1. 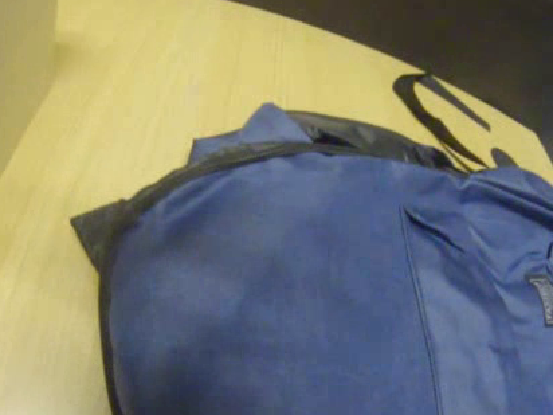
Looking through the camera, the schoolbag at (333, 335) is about 214 mm away.
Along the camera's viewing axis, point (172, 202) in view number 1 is 243 mm out.
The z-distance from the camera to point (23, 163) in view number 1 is 267 mm.
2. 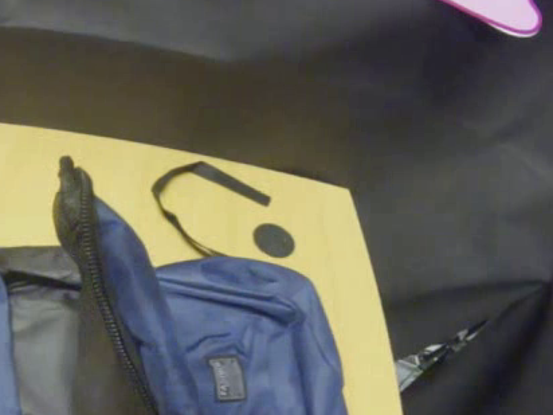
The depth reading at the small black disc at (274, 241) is 556 mm.
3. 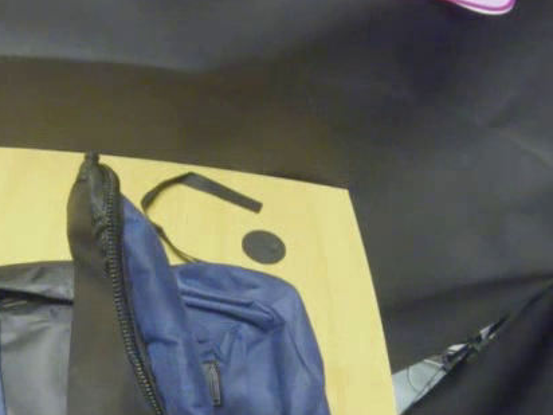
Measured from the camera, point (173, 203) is 570 mm away.
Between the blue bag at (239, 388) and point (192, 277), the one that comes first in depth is the blue bag at (239, 388).
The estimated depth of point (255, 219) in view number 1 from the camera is 247 mm.
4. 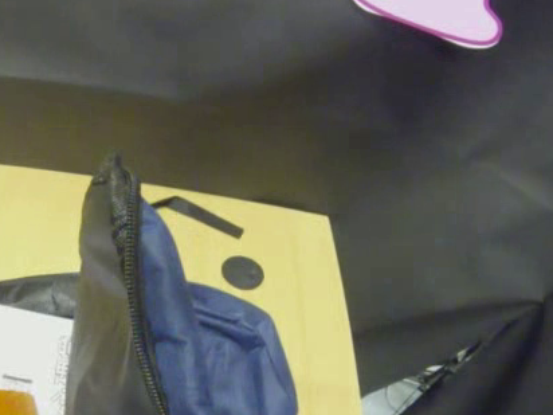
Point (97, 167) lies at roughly 609 mm from the camera.
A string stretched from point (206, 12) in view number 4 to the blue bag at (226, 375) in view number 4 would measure 428 mm.
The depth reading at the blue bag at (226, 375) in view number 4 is 389 mm.
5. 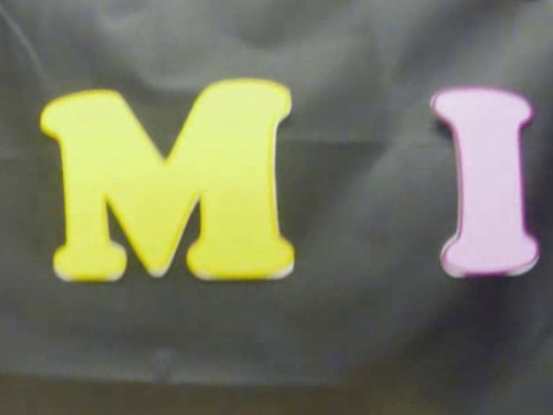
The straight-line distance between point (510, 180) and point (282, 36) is 388 mm.
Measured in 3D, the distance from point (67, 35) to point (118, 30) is 80 mm.
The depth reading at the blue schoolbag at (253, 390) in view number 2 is 330 mm.
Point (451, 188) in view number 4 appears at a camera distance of 593 mm.
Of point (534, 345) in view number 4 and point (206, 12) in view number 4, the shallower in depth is point (206, 12) in view number 4.
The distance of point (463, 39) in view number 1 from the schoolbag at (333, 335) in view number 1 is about 486 mm.
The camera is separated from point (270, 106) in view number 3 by 548 mm.
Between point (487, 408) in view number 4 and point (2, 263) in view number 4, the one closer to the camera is point (2, 263) in view number 4.
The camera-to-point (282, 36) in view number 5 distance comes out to 593 mm.
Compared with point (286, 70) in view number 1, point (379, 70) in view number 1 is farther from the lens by 75 mm.
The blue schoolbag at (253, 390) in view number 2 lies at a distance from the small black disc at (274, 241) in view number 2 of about 256 mm.
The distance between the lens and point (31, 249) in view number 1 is 233 mm.
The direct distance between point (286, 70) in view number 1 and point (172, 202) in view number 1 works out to 268 mm.
